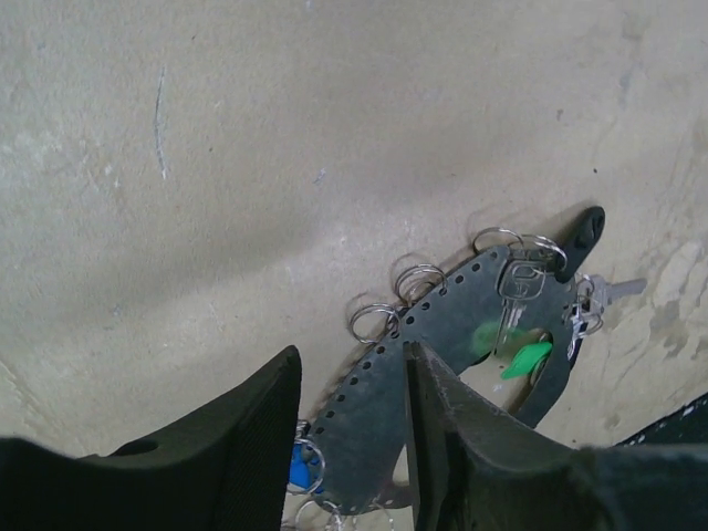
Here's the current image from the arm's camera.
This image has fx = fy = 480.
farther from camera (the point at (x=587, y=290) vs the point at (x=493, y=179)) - The point at (x=587, y=290)
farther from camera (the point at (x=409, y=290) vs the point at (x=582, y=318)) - The point at (x=582, y=318)
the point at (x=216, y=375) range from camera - 0.202 m
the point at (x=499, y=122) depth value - 0.202 m
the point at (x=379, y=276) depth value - 0.209 m
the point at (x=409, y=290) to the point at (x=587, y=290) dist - 0.108 m
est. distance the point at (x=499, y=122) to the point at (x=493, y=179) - 0.025 m
